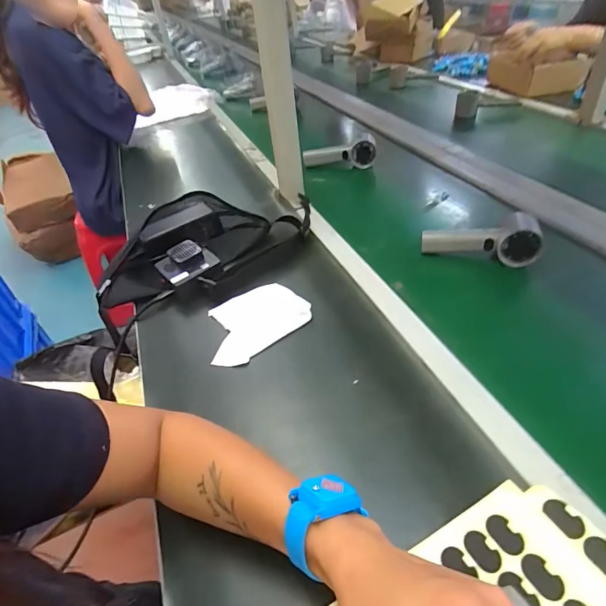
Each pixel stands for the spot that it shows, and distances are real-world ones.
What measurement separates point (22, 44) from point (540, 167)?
1.366 metres

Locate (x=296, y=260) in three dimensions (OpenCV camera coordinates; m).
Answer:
(-0.008, -0.060, 0.585)

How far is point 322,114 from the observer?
1.250 metres

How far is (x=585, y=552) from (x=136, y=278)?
0.619 meters

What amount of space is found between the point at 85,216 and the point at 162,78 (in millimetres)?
977

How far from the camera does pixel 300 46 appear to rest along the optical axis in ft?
7.079

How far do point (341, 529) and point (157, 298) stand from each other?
45.3cm

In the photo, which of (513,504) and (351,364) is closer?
(513,504)

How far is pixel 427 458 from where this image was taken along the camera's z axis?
354mm

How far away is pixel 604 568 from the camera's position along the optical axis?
0.247m

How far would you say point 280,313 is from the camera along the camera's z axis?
506 millimetres

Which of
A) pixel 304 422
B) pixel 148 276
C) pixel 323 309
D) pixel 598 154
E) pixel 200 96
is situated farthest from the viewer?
pixel 200 96

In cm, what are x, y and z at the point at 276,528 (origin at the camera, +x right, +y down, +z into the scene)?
(-1.7, 14.8, 24.3)

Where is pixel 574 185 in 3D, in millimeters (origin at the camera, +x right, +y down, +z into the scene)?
(640, -271, 917)

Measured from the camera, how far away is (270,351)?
474mm

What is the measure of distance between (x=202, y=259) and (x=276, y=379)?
236mm

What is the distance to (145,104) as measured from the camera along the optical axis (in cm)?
116.9

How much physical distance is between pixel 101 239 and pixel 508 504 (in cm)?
156.1

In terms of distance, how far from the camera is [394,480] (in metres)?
0.354

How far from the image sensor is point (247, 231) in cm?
66.3

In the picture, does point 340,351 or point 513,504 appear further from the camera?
point 340,351

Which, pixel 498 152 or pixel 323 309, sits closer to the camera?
pixel 323 309

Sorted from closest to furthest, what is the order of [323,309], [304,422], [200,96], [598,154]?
[304,422] < [323,309] < [598,154] < [200,96]
